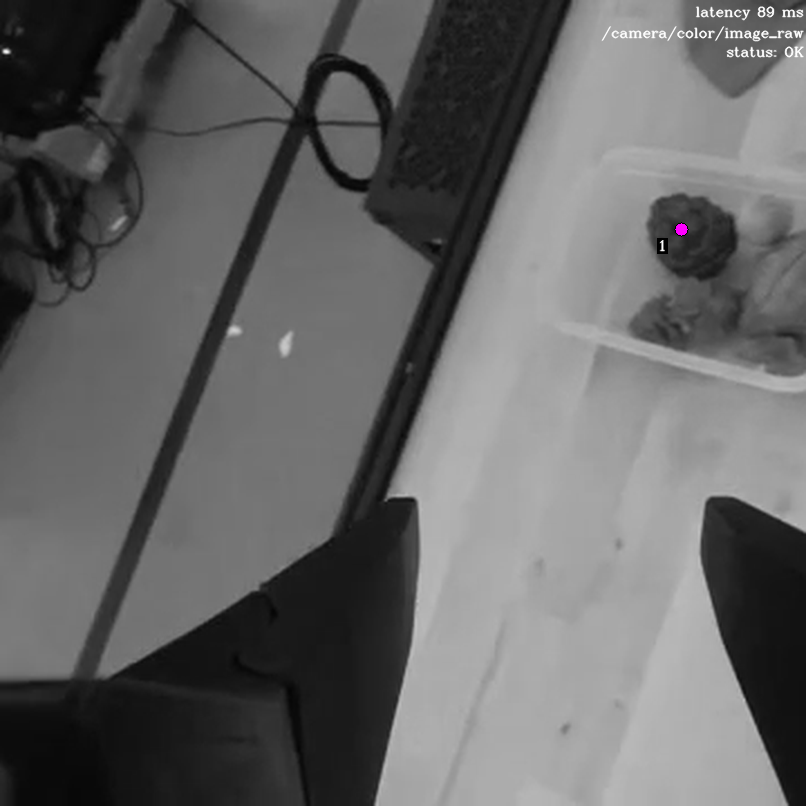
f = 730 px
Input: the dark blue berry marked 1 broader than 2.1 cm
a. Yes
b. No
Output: a
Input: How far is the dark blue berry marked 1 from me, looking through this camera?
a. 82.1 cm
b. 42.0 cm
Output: b
